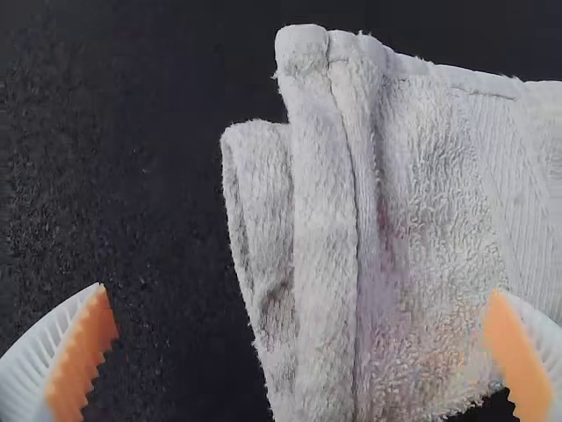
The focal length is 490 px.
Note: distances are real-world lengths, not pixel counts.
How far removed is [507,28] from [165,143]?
0.155m

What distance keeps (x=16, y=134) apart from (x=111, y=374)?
9.9 centimetres

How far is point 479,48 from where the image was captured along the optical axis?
0.179 m

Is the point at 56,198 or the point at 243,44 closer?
the point at 56,198

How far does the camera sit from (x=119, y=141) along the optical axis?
6.11 inches

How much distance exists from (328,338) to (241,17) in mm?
128

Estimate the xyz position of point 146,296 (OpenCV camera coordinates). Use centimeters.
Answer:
(-4.8, 2.3, 13.9)

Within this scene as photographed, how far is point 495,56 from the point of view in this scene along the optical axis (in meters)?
0.179

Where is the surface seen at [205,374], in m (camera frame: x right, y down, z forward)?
(-0.028, 0.045, 0.132)

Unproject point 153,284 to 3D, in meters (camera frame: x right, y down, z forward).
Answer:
(-0.046, 0.020, 0.141)

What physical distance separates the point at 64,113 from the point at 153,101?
3.6cm

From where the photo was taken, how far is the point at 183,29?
0.171 m

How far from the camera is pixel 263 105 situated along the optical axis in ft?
0.532

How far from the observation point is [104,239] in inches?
5.70

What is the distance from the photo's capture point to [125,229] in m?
0.146

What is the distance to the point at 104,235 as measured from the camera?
0.477 ft

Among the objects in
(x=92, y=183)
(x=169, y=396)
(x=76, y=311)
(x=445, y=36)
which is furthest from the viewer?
(x=445, y=36)

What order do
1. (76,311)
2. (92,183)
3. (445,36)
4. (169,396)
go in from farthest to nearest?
(445,36), (92,183), (169,396), (76,311)

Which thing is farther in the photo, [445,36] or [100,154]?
[445,36]

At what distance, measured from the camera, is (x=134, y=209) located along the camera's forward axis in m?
0.149

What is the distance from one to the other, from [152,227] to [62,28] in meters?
0.104

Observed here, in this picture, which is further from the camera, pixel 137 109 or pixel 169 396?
pixel 137 109

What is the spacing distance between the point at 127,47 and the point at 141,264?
87 millimetres
